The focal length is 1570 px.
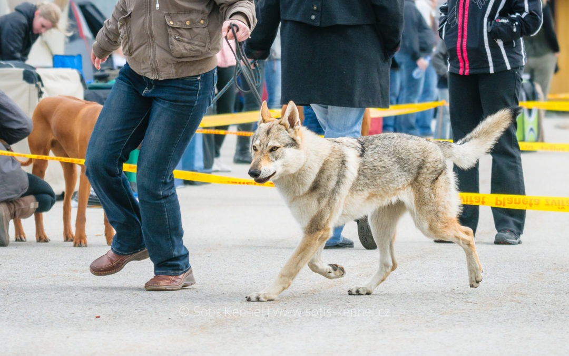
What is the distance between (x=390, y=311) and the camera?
7.73 metres

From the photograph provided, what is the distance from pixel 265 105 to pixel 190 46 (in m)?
0.94

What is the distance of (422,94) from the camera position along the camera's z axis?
27297mm

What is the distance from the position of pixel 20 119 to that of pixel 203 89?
3.85m

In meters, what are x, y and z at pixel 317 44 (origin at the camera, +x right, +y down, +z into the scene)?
(0.22, -0.88, 10.37)

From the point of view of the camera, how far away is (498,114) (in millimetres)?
9578

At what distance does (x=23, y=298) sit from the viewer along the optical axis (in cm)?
828

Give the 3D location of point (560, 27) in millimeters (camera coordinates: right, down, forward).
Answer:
(7624, -4143, 43281)

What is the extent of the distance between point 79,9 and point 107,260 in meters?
16.3

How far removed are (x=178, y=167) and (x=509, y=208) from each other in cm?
699

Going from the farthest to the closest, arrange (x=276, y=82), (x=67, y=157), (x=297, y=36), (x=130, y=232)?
(x=276, y=82), (x=67, y=157), (x=297, y=36), (x=130, y=232)

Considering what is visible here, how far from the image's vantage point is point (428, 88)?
27.0m

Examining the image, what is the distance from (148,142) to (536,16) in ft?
13.1

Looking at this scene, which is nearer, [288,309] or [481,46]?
[288,309]

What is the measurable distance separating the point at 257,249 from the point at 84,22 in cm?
1392

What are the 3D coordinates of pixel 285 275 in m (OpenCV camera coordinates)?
(0.01, 0.50, 8.07)

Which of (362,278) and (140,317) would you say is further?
(362,278)

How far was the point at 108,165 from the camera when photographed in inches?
324

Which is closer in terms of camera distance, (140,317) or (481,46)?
(140,317)

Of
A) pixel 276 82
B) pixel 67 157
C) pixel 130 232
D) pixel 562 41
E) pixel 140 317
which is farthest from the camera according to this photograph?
pixel 562 41

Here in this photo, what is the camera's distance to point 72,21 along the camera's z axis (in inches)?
950

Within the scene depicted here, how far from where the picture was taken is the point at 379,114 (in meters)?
20.2

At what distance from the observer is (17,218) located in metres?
11.7
